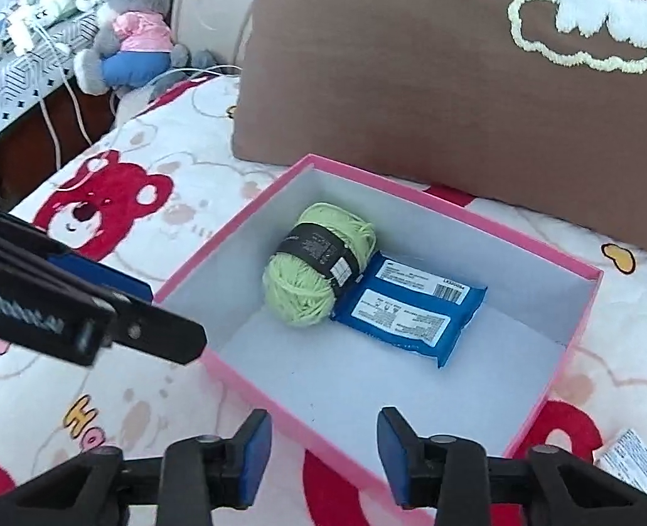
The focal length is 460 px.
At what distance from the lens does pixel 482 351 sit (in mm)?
379

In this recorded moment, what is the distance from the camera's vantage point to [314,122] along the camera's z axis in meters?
0.529

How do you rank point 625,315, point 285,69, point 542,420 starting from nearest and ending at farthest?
point 542,420
point 625,315
point 285,69

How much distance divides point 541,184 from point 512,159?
38mm

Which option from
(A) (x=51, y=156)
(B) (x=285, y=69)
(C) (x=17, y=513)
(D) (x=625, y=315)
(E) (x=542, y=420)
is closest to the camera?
(C) (x=17, y=513)

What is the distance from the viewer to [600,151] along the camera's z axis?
356mm

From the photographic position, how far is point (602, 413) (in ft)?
1.046

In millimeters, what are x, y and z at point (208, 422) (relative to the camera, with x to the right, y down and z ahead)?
(-103, 140, 390)

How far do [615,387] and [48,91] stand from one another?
129.4 centimetres

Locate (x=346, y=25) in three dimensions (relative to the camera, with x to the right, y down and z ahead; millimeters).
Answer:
(24, -259, 461)

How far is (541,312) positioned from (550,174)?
139 mm

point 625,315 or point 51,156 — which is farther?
point 51,156

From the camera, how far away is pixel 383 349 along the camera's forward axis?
15.87 inches

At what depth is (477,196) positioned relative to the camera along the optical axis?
48.4cm

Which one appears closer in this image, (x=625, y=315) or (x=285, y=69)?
(x=625, y=315)

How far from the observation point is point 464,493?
7.0 centimetres

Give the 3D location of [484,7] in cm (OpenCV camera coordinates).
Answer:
(14.7, -24.0, 36.8)

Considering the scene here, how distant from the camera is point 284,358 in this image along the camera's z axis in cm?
42.0

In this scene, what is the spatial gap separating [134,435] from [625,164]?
51.5 centimetres

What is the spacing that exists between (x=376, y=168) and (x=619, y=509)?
19.39 inches

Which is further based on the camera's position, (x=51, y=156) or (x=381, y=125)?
(x=51, y=156)

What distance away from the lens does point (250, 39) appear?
570 mm

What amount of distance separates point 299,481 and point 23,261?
29.2 cm
